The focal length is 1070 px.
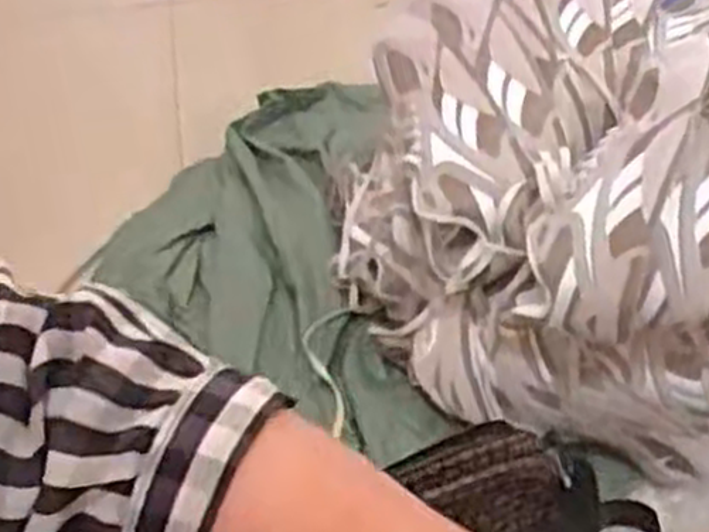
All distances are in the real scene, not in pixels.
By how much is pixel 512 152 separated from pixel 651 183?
0.434ft

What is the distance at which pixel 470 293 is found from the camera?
0.94 meters

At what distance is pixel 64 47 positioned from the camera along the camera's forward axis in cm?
152.4

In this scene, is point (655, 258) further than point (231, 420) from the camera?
Yes

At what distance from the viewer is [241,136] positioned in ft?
4.14

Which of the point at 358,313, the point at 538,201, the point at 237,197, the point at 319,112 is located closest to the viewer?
the point at 538,201

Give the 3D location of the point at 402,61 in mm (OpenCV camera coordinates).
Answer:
(43, -180, 932)

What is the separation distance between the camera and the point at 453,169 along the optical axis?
879 mm

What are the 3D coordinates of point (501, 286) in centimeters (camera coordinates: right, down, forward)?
(12.9, 1.8, 92.9)

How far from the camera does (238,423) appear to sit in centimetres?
29.6

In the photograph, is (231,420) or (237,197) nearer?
(231,420)

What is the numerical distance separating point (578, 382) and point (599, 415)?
43 mm

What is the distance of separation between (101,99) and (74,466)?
1374 mm

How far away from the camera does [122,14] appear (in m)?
1.54

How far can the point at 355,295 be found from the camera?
3.525ft

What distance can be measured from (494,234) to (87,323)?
59.5 centimetres

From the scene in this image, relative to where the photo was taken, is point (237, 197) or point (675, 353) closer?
point (675, 353)

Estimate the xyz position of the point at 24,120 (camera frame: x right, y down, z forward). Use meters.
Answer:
(-0.486, -0.215, 1.588)

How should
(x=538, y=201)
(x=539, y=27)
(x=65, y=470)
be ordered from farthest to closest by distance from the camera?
(x=539, y=27), (x=538, y=201), (x=65, y=470)

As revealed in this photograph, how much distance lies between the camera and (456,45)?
0.91m

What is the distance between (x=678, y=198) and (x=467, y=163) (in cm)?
19.1

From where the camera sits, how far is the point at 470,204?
867mm

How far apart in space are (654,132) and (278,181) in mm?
551
